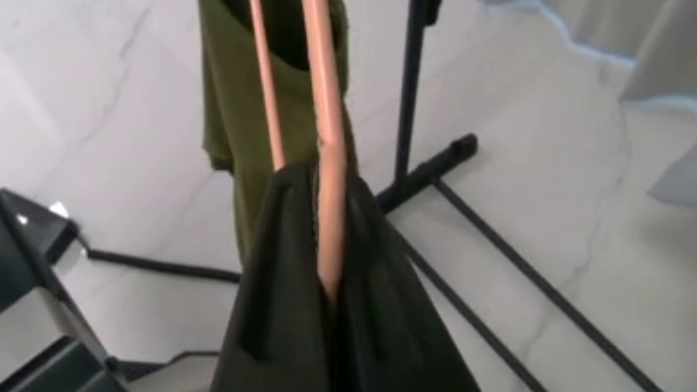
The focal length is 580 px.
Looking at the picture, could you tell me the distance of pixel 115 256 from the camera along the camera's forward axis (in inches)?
43.76

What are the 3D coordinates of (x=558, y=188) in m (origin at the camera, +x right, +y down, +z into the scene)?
(0.411, -0.015, 1.216)

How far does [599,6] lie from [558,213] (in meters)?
0.476

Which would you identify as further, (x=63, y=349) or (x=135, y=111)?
(x=135, y=111)

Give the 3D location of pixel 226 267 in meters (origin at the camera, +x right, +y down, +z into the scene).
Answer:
(-0.243, 0.141, 1.119)

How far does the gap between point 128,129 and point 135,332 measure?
489mm

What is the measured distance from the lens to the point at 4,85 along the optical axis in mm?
1351

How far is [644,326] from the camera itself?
106.6 cm

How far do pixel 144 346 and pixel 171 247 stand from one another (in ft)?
0.670

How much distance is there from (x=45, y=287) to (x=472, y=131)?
1.025 m

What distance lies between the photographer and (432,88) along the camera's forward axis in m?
1.354

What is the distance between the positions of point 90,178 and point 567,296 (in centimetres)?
99.3

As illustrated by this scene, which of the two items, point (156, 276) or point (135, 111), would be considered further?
point (135, 111)

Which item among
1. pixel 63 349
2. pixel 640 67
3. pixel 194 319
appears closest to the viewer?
pixel 63 349

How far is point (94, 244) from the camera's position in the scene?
3.717ft

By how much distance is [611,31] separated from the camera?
133.6 centimetres

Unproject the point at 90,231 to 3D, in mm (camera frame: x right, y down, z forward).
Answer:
(-543, 75, 1147)

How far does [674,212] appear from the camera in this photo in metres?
1.183

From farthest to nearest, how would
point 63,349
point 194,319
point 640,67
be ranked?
point 640,67 > point 194,319 > point 63,349

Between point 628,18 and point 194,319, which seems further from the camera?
point 628,18

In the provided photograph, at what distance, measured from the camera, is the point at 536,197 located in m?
1.204

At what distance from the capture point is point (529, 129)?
1.294 m

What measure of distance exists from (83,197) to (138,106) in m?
0.265
